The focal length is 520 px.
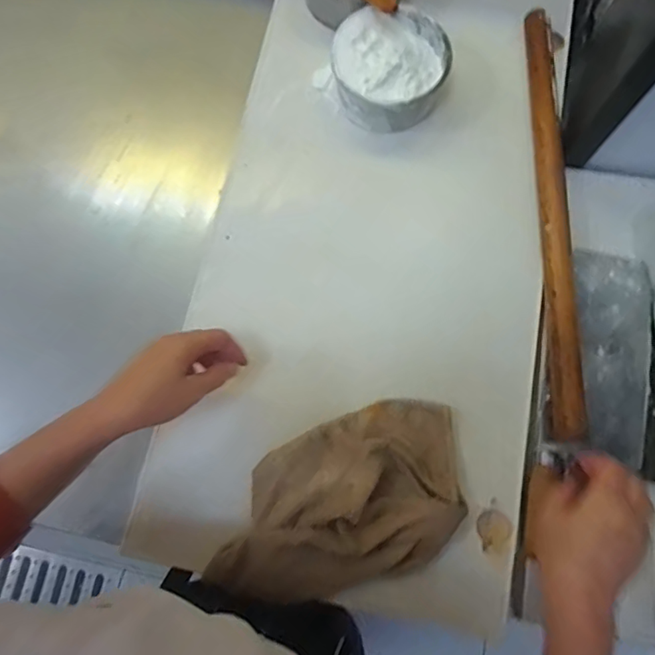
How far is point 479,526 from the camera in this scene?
527mm

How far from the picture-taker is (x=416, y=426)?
1.763ft

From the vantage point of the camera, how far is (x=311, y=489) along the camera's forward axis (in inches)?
20.46

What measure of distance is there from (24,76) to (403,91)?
628 mm

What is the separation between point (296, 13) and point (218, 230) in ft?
0.981

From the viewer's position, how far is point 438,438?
53.6cm

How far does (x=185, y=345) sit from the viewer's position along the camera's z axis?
0.450 metres

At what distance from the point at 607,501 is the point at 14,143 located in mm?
954

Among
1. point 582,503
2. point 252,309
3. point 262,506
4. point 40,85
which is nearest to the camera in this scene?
point 582,503

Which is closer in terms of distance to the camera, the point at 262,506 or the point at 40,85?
the point at 262,506

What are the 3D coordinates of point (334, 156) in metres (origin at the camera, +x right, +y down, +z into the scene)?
(0.008, -0.207, 0.632)

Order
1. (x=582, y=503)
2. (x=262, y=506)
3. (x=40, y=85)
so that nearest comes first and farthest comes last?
(x=582, y=503)
(x=262, y=506)
(x=40, y=85)

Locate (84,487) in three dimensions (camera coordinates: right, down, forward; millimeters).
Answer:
(-256, 168, 550)

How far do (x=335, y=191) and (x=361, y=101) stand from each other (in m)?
0.112

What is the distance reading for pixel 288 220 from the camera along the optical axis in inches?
24.56

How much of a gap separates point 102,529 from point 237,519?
15.0cm

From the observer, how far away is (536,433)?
550 millimetres

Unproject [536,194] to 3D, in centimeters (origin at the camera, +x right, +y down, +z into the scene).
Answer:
(24.0, -15.2, 60.1)

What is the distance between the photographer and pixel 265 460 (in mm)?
533

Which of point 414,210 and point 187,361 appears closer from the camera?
point 187,361

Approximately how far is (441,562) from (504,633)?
0.082 metres

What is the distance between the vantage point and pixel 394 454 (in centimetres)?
52.9
